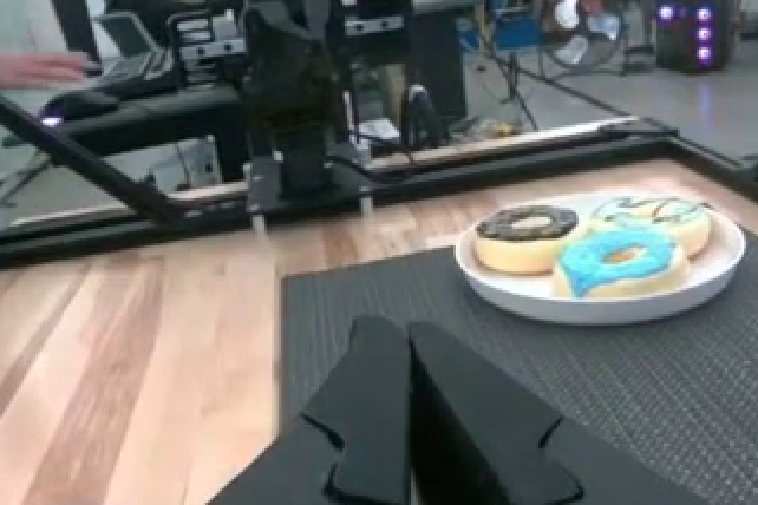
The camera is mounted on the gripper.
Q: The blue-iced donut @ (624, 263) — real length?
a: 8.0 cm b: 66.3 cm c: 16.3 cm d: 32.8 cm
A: a: 8.0 cm
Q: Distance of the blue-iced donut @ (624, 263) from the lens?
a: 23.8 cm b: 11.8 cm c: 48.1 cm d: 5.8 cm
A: c: 48.1 cm
